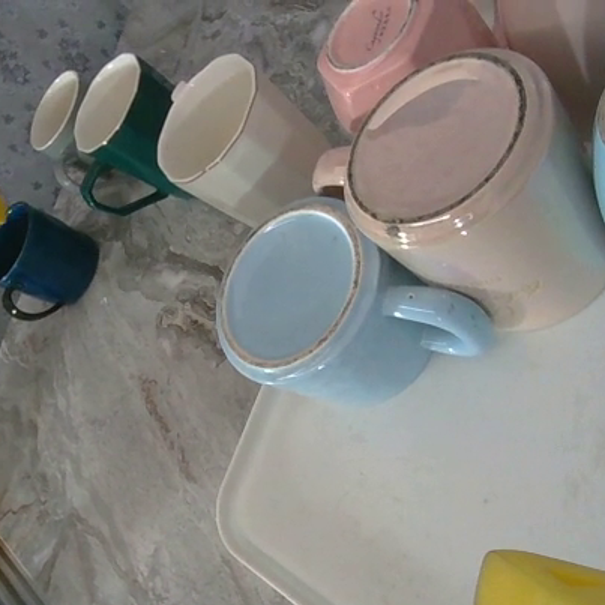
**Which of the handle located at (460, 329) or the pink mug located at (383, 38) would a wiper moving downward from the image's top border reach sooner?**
the pink mug

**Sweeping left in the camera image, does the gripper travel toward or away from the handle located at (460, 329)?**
away from

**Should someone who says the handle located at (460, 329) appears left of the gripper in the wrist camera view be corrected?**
yes

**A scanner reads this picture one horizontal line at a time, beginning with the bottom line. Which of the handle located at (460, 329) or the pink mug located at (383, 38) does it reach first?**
the handle

